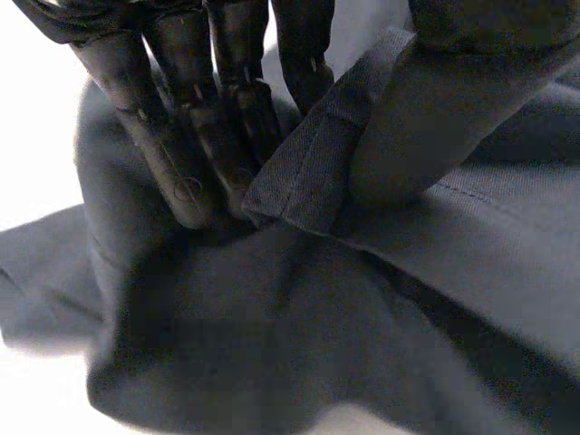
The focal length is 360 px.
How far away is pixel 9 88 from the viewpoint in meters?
0.533

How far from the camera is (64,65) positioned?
57.0cm

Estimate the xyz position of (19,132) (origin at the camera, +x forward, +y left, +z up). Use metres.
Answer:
(0.553, 0.426, 0.138)

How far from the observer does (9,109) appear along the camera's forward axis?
539 millimetres

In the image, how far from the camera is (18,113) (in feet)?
1.794

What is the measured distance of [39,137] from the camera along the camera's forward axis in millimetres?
570

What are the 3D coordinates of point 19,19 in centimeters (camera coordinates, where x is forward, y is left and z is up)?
(51.8, 39.8, 29.5)

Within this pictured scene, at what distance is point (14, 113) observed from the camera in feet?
1.784

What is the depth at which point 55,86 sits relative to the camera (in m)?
0.569

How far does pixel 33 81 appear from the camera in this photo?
0.551m

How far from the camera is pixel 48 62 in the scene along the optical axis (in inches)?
21.89
